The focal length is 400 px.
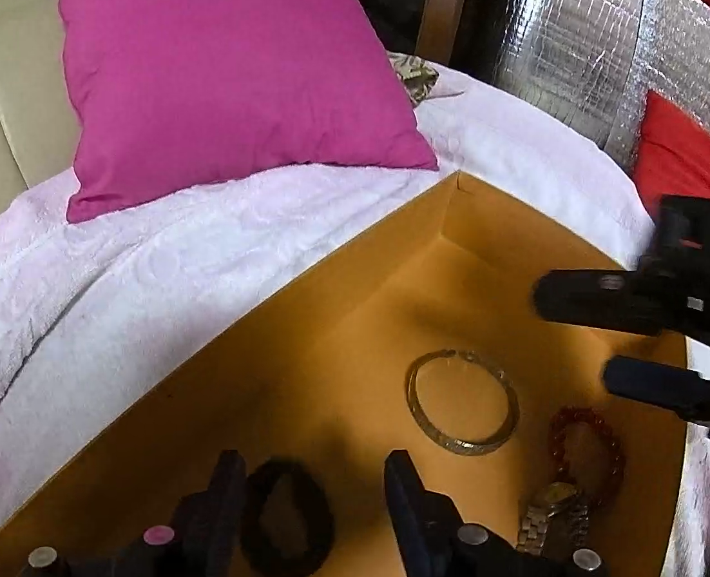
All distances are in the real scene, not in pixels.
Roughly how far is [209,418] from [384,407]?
86 millimetres

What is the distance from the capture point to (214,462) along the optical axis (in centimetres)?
15.6

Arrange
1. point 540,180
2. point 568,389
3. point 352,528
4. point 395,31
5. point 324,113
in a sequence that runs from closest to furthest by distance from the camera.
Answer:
point 352,528 → point 568,389 → point 324,113 → point 540,180 → point 395,31

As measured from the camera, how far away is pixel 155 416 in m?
0.124

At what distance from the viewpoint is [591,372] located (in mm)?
236

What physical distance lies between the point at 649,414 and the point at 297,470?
0.216 metres

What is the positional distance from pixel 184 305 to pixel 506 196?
22.7 cm

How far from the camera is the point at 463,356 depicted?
22.3 centimetres

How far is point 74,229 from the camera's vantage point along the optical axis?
0.268 m

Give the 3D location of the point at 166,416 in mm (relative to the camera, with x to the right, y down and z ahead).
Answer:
(-70, 46, 129)

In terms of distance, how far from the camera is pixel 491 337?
0.790ft

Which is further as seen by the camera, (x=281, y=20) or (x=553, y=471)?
(x=281, y=20)

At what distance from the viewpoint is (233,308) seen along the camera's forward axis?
0.230m

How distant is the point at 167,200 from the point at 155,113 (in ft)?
0.253

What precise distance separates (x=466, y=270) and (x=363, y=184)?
0.148 meters

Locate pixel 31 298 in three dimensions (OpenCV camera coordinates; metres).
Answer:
(-0.224, -0.004, 0.211)

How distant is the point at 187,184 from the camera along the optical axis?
1.019 feet

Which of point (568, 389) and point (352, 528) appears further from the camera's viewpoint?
point (568, 389)

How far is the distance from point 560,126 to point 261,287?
0.593 meters

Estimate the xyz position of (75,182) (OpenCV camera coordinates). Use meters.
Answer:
(-0.258, -0.114, 0.300)

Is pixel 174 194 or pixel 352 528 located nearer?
pixel 352 528

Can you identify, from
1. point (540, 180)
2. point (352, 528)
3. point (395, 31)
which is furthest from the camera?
point (395, 31)

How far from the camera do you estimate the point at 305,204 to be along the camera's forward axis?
0.336 m
